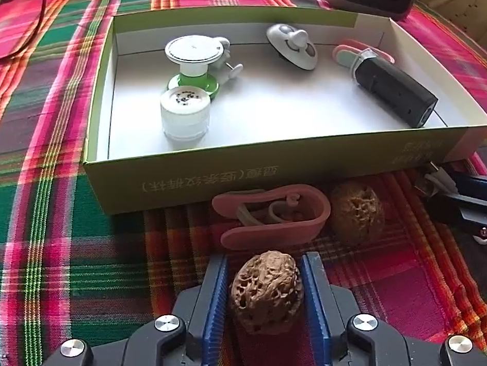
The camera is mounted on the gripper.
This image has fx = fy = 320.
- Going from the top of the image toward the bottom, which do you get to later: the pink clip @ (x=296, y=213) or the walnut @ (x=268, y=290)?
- The walnut.
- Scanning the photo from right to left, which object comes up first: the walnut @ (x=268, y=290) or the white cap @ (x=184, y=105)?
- The walnut.
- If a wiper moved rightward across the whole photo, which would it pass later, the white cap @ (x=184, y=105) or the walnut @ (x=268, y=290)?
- The walnut.
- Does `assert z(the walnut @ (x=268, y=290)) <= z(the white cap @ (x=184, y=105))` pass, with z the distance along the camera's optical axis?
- Yes.
